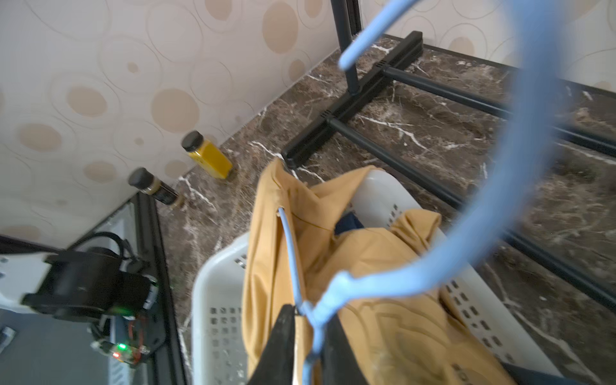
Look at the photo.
How much is the width of the small bottle at (202, 150)?
[A] 2.7 centimeters [B] 4.9 centimeters [C] 1.5 centimeters [D] 8.9 centimeters

B

Camera-to-small bottle at (202, 150) range?
[A] 43.2 centimeters [B] 22.8 centimeters

A

What is the true 3D distance from the basket at (381, 199) to the small bottle at (202, 150)?
[A] 64.1 centimeters [B] 11.2 centimeters [C] 35.9 centimeters [D] 20.1 centimeters

C

